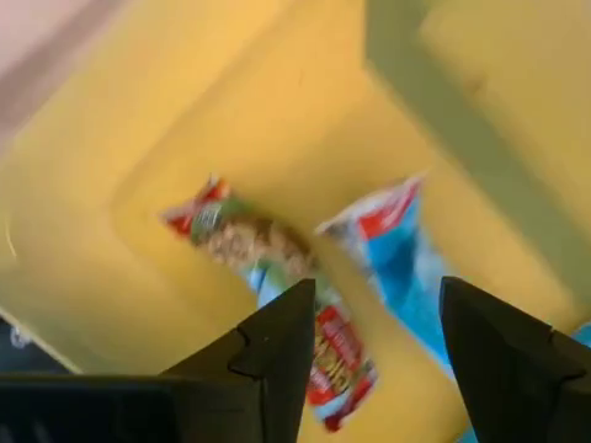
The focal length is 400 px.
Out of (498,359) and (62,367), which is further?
(62,367)

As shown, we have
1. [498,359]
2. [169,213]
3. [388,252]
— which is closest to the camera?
[498,359]

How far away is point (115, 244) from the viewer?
192 millimetres

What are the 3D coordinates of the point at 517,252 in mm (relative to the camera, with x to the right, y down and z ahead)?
(108, 15, 184)

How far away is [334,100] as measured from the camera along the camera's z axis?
0.178 m

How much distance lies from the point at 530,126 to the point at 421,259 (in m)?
0.082

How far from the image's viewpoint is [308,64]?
17.7 cm

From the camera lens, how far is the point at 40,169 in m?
0.189

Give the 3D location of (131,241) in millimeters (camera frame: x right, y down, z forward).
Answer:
(-76, 10, 191)

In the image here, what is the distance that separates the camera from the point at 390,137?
0.589 ft

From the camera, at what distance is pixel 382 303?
19.0cm

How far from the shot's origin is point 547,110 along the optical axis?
0.174 m

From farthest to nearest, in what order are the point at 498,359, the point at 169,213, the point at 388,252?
1. the point at 169,213
2. the point at 388,252
3. the point at 498,359

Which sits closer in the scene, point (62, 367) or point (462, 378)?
point (462, 378)

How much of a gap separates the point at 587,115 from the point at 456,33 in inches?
2.85

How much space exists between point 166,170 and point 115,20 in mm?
67

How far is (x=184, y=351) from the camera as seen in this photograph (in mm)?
198

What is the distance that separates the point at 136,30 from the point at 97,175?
2.60 inches

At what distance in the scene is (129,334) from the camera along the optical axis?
198mm

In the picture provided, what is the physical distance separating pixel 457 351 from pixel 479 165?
0.117 meters

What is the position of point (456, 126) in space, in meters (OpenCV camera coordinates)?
(0.074, -0.044, 0.177)

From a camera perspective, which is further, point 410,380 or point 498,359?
point 410,380
